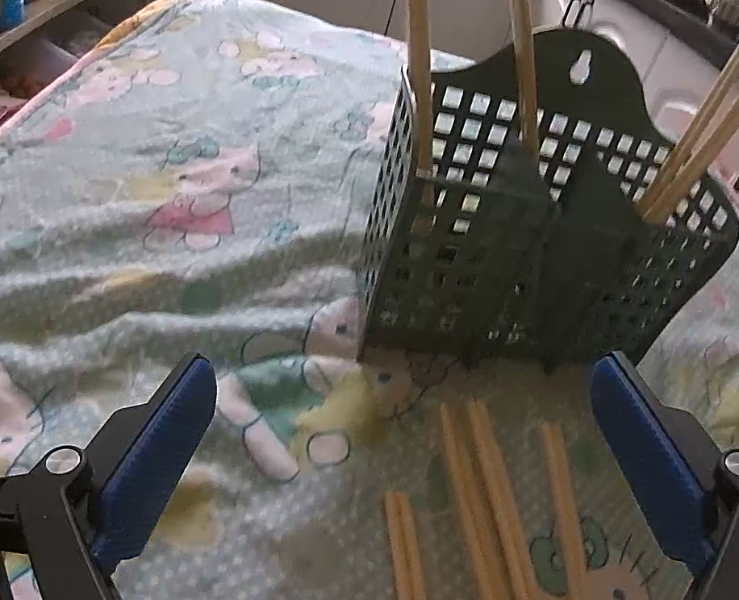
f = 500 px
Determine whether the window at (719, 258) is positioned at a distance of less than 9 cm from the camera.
I'd need a view that shows the window, and this one doesn't.
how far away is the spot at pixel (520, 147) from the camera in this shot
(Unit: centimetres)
Its depth is about 22.2 cm.
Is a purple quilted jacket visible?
No.
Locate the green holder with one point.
(531, 247)
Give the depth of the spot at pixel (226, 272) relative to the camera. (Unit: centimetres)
Close to 25.3 cm.
